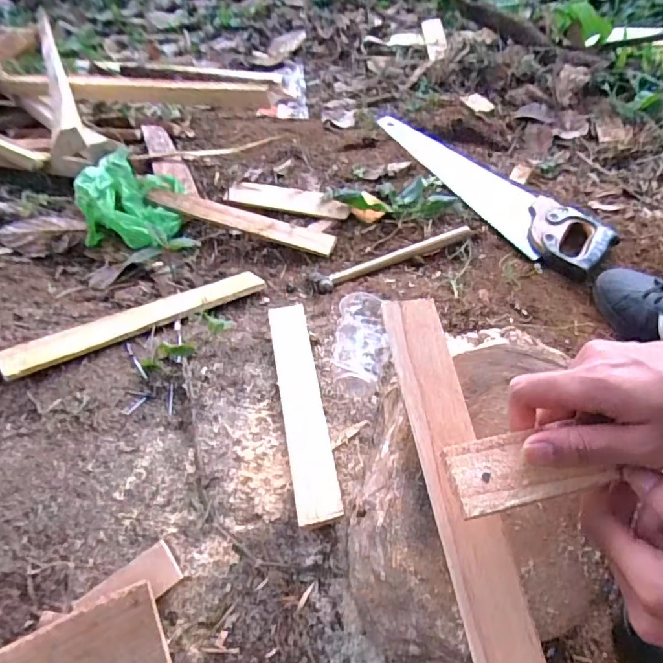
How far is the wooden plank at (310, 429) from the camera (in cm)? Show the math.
Opposite edges: (287, 305), (321, 523)
Real size ≈ 21.4 cm
Size in the image = √((321 - 287)² + (523 - 305)²) = 221 px
Focal length ≈ 510 px
Distance = focal length · real size / size in the image = 510 · 21.4 / 221 = 49.4 cm
